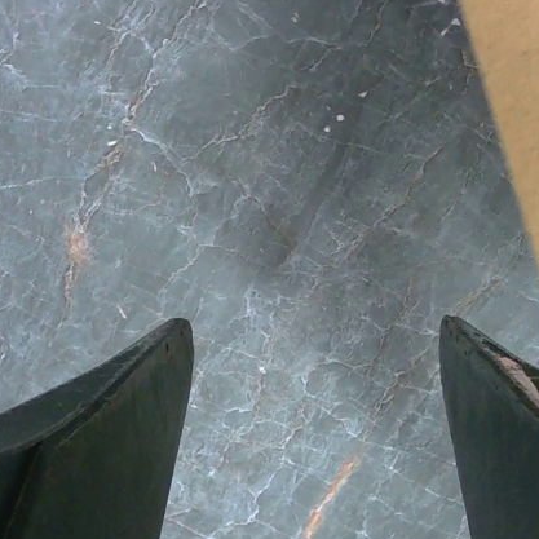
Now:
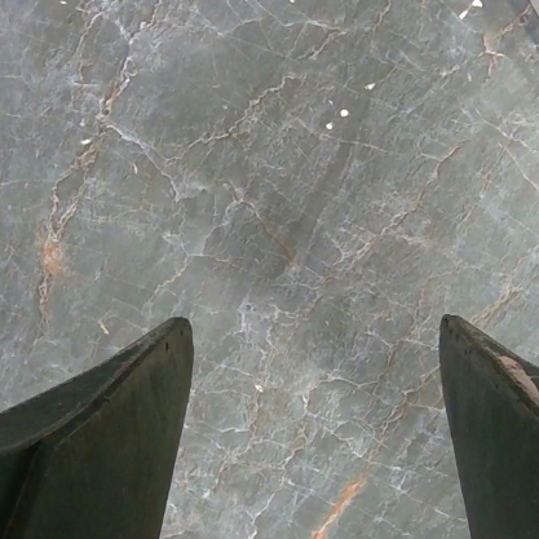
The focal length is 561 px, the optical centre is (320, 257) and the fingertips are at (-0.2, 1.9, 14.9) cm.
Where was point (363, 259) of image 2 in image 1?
[357, 249]
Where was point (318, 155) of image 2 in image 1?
[317, 155]
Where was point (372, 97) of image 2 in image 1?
[365, 104]
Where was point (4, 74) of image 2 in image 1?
[43, 84]
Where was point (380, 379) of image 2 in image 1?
[373, 361]
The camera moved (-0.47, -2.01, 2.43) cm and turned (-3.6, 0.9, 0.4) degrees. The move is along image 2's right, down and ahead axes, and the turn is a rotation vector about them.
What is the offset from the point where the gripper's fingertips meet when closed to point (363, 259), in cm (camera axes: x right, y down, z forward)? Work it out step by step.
In image 1: (357, 249)
Lens distortion: small
Without the rotation = (357, 249) rotated by (3.6, -0.9, -0.4) degrees = (348, 213)
Parallax in y = 213 - 259 = -46 px
Pixels from centre = 213 - 257 = -44 px
Depth = (focal length × move down - pixels from centre × move ahead) / parallax = (561 × (-2.01) - (-44) × 2.43) / (-46) = (-1127.61 - (-106.92)) / (-46) = -1020.69 / (-46) = 22.2 cm
Right of the camera = (x - centre x) × depth / focal length = (363 - 320) × 22.2 / 561 = 1.7 cm
Down from the camera = (y - centre y) × depth / focal length = (259 - 257) × 22.2 / 561 = 0.1 cm
From the fingertips = (right, down, depth) - fingertips = (1.7, 0.1, 22.2) - (-0.2, 1.9, 14.9) = (1.9, -1.8, 7.3) cm
Between the fingers? no
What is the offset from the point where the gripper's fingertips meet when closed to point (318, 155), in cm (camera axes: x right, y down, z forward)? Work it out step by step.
In image 1: (317, 155)
Lens distortion: small
Without the rotation = (317, 155) rotated by (3.6, -0.9, -0.4) degrees = (307, 118)
Parallax in y = 118 - 155 = -37 px
Pixels from centre = 118 - 257 = -139 px
Depth = (focal length × move down - pixels from centre × move ahead) / parallax = (561 × (-2.01) - (-139) × 2.43) / (-37) = (-1127.61 - (-337.77)) / (-37) = -789.84 / (-37) = 21.3 cm
Right of the camera = (x - centre x) × depth / focal length = (318 - 320) × 21.3 / 561 = -0.1 cm
Down from the camera = (y - centre y) × depth / focal length = (155 - 257) × 21.3 / 561 = -3.9 cm
From the fingertips = (right, down, depth) - fingertips = (-0.1, -3.9, 21.3) - (-0.2, 1.9, 14.9) = (0.1, -5.8, 6.4) cm
Between the fingers? no
